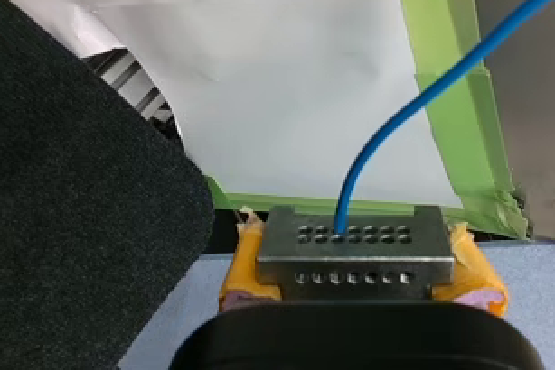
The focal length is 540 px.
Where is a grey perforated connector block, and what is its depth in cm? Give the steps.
Position in the image: (382, 262)
Endpoints: (261, 252), (451, 252)
Size in pixels = 451 - 261 = 190 px
True size: about 4.3 cm
Depth = focal length * true size / size in pixels = 540 * 4.3 / 190 = 12.2 cm
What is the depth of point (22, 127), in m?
0.416
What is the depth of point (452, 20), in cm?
28.7
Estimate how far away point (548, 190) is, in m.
0.354
